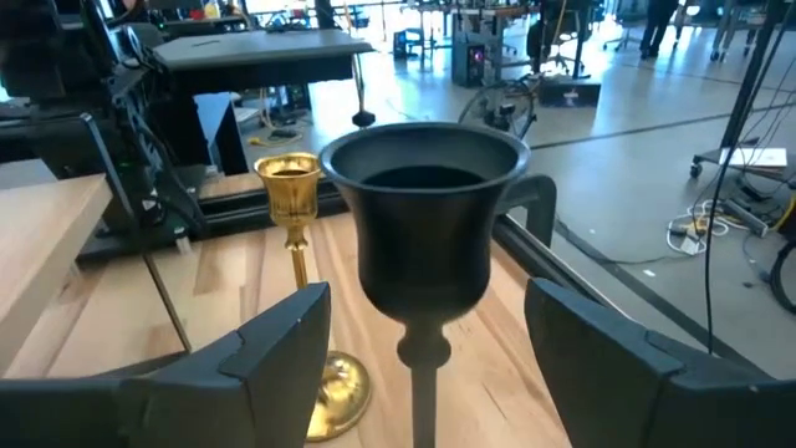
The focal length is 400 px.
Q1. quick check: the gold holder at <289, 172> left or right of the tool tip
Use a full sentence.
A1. Relative to the end effector, the gold holder at <289, 172> falls on the left.

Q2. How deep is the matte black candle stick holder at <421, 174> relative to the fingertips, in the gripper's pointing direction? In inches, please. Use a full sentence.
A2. Along where the gripper points, the separation between its tips and the matte black candle stick holder at <421, 174> is 1.1 in.

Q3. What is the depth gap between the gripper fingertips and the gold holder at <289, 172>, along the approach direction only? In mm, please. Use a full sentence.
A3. To be level with the gold holder at <289, 172>, the gripper must still advance 95 mm.

